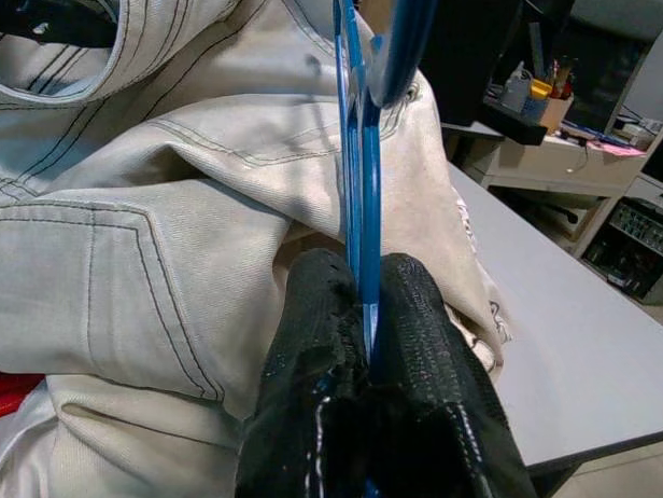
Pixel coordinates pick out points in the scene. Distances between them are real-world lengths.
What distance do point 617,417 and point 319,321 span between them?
339 mm

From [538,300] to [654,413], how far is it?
5.47 inches

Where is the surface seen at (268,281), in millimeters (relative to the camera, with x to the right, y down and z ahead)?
(-22, 11, 151)

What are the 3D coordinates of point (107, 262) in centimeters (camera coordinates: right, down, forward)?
(-8.2, 0.5, 15.7)

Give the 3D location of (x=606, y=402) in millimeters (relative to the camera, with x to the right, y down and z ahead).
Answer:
(205, 114, 325)

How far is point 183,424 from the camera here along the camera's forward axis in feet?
0.544

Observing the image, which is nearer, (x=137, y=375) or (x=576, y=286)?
(x=137, y=375)

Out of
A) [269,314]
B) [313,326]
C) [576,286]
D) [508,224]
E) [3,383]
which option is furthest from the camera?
[508,224]

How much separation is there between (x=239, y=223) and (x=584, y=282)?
0.483 meters

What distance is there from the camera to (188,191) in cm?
16.4

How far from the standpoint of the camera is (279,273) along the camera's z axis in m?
0.165

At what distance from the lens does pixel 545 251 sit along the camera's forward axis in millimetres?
564

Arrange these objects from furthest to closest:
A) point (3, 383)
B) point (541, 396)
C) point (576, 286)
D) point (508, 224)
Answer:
1. point (508, 224)
2. point (576, 286)
3. point (541, 396)
4. point (3, 383)

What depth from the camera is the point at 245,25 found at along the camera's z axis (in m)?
0.228

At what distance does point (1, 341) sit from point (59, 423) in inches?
1.51

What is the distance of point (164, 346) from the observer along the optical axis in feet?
0.482

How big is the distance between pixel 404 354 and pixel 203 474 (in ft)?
0.446

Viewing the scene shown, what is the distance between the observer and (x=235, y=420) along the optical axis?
0.175 m

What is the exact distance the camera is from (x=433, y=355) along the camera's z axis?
0.063m

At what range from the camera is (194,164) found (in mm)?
163

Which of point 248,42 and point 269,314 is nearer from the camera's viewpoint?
point 269,314

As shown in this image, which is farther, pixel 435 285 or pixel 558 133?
pixel 558 133
